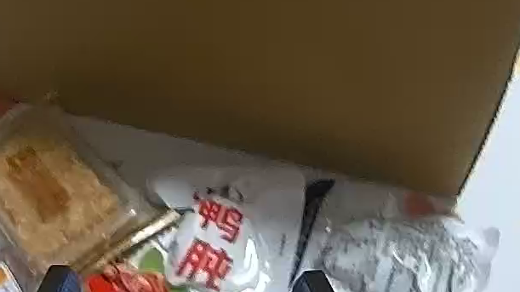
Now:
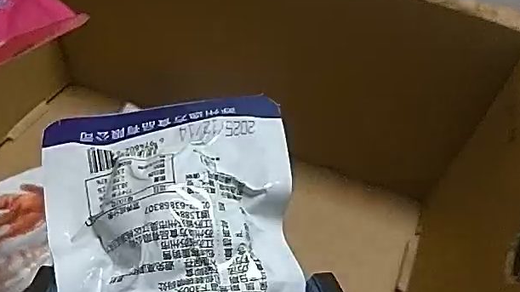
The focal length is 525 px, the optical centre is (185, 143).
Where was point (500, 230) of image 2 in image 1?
out of view
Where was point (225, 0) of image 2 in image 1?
out of view
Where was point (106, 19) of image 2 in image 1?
out of view
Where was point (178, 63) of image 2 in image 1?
out of view
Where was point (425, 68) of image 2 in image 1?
out of view
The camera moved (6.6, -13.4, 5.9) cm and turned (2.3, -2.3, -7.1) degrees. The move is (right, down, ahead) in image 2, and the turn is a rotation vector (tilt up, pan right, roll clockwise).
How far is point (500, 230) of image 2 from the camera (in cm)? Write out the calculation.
Same point in image 1: out of view, so can't triangulate
Estimated depth ≈ 16.0 cm
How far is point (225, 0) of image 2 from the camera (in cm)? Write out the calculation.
Same point in image 1: out of view, so can't triangulate
Estimated depth ≈ 28.1 cm
